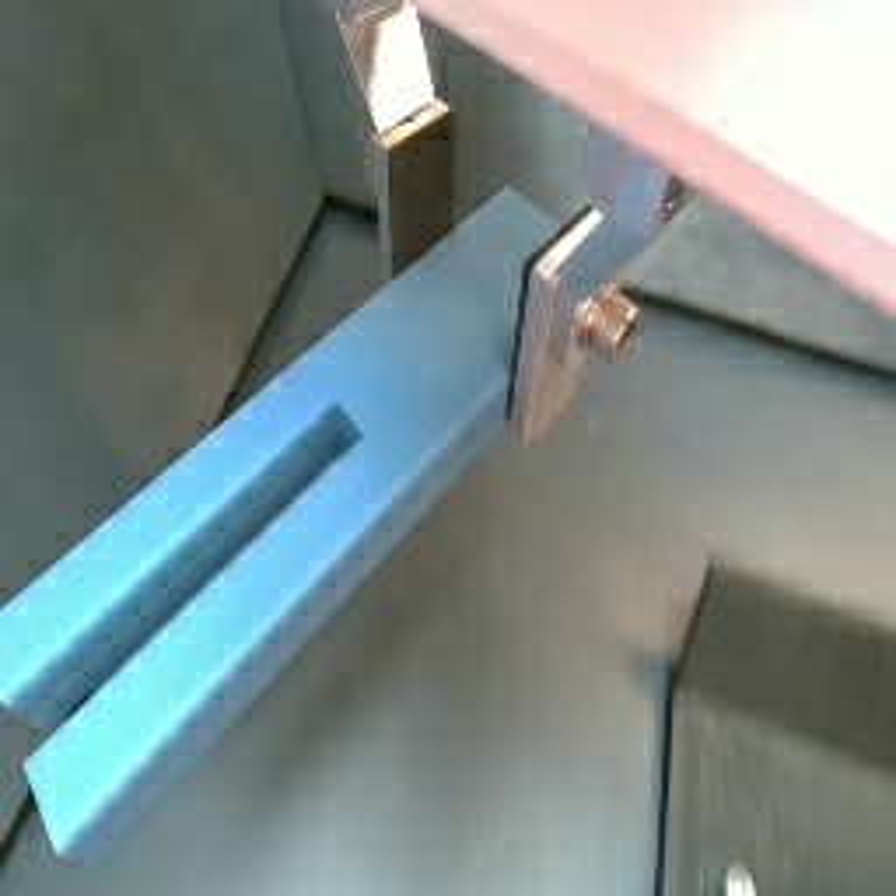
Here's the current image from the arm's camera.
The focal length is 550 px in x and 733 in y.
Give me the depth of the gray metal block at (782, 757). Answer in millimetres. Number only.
193
